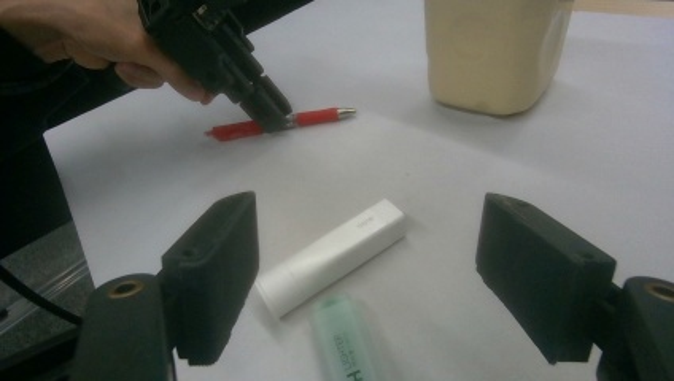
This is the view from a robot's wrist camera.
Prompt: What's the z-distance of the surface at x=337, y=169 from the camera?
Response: 0.265 m

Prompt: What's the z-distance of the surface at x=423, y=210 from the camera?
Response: 0.218 m

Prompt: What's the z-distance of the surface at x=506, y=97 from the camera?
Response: 0.247 m

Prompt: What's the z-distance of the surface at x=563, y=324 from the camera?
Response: 0.070 m

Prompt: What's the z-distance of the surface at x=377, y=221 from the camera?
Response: 0.193 m

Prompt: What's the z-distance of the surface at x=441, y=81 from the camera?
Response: 0.272 m

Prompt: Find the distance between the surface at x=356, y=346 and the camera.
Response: 0.152 m

